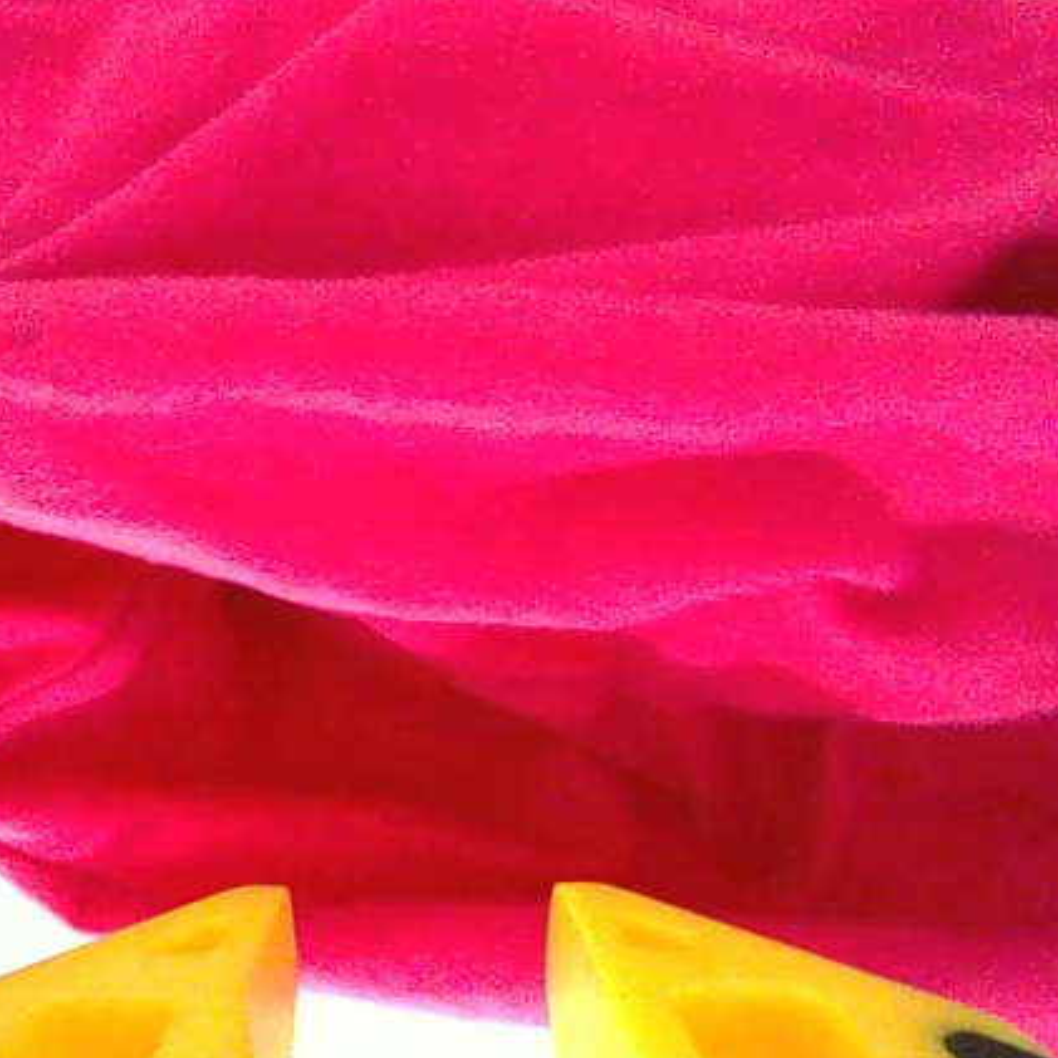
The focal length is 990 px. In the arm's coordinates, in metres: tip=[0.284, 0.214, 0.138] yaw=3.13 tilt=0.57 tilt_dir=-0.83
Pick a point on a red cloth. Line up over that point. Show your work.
Red cloth: at (584, 415)
Where the gripper would land: (622, 734)
Gap right in the picture ≈ 0.007 m, after correcting for the viewing angle (in raw pixels, the point is left of the landing spot)
Gap up in the picture ≈ 0.051 m
Picture right, in the arm's axes = (cos(yaw), sin(yaw)) = (cos(3.13), sin(3.13)) = (-1.000, 0.012)
Picture up, in the arm's axes = (-sin(yaw), cos(yaw)) = (-0.012, -1.000)
Move = gap right × picture right + gap up × picture up = 0.007 × (-1.000, 0.012) + 0.051 × (-0.012, -1.000) = (-0.008, -0.051) m
Goal = tip + move = (0.284, 0.214) + (-0.008, -0.051) = (0.276, 0.163) m
Length of the move = √((-0.008)² + (-0.051)²) = 0.052 m
Lined up before the move (within 0.02 m)? 0.052 ≥ 0.02, so no
